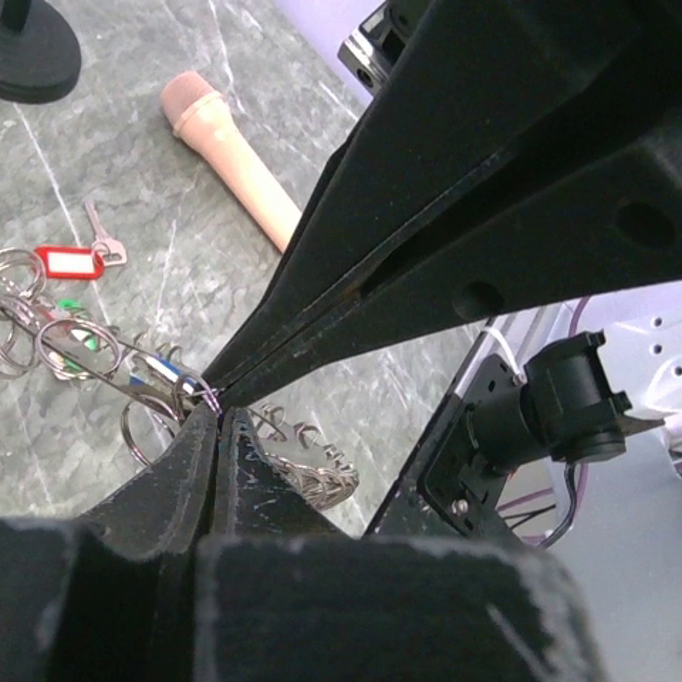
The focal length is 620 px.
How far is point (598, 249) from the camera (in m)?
0.086
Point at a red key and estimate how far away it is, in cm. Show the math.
Pixel: (68, 262)
Edge pixels: (41, 261), (105, 264)
Span in the image = sqrt((105 - 41)**2 + (264 - 261)**2) = 64 px
Real span ~ 4.2 cm
Depth = focal length * real span / span in the image = 620 * 4.2 / 64 = 40.7 cm
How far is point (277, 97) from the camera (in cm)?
61.7
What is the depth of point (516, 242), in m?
0.095
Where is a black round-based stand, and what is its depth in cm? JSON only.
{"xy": [2, 41], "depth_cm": 44.0}
